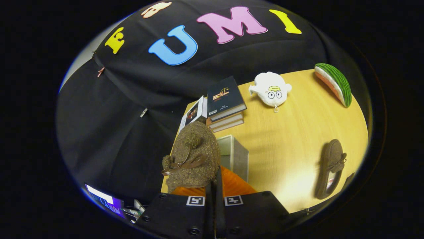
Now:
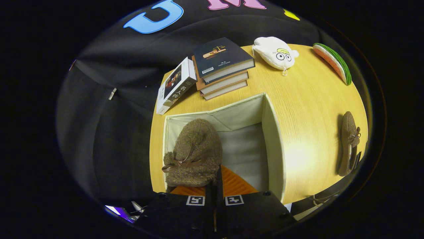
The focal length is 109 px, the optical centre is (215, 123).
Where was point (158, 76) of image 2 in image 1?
[182, 104]
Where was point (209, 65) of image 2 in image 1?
[214, 108]
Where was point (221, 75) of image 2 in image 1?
[222, 116]
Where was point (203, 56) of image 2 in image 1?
[213, 98]
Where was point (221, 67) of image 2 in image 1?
[221, 110]
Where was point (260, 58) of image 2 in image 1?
[257, 96]
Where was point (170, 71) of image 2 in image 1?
[192, 103]
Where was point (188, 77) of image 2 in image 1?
[201, 115]
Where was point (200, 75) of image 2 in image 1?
[208, 115]
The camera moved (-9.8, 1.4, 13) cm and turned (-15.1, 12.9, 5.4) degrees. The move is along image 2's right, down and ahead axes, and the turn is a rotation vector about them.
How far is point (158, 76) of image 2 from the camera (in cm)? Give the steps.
In image 1: (182, 104)
Lens distortion: too large to triangulate
Depth by eye: about 66.4 cm
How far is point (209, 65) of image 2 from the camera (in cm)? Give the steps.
In image 1: (214, 108)
Lens distortion: too large to triangulate
Depth by eye: about 28.7 cm
